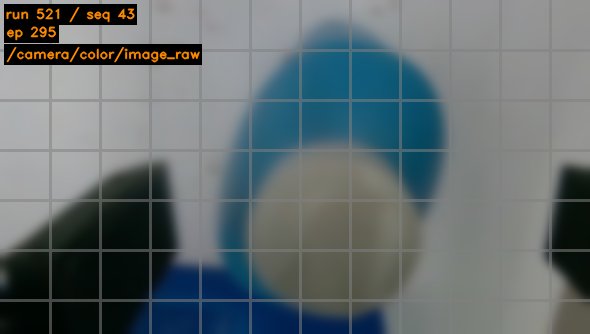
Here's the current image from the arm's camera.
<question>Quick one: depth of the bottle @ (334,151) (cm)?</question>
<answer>7.6 centimetres</answer>
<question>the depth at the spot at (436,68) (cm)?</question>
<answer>25.5 centimetres</answer>
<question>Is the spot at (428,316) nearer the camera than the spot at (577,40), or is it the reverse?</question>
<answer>the spot at (577,40)</answer>
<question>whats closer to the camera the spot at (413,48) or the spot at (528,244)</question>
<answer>the spot at (413,48)</answer>
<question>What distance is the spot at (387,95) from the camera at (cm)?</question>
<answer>9.1 centimetres</answer>
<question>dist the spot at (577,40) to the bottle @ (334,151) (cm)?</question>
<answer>25.6 centimetres</answer>
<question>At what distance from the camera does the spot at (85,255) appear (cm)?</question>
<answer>6.6 centimetres</answer>
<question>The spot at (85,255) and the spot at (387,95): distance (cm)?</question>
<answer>6.6 centimetres</answer>
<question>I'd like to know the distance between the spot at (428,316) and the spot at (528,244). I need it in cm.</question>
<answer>9.2 centimetres</answer>
